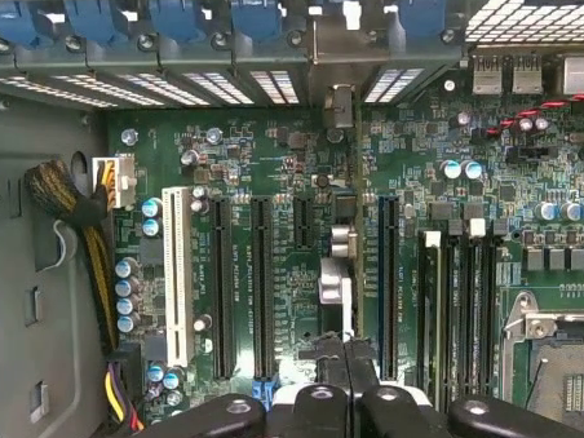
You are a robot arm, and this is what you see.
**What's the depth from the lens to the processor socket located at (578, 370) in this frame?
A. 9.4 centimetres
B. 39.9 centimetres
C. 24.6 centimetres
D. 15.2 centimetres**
C

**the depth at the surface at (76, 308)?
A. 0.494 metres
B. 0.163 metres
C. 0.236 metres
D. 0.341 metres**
C

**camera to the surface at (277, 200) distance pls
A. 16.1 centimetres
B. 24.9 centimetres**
B

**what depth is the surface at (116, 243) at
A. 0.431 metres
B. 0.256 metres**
B

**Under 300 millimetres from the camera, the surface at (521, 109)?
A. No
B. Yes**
B

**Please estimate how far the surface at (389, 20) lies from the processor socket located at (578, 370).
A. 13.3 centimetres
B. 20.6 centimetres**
B

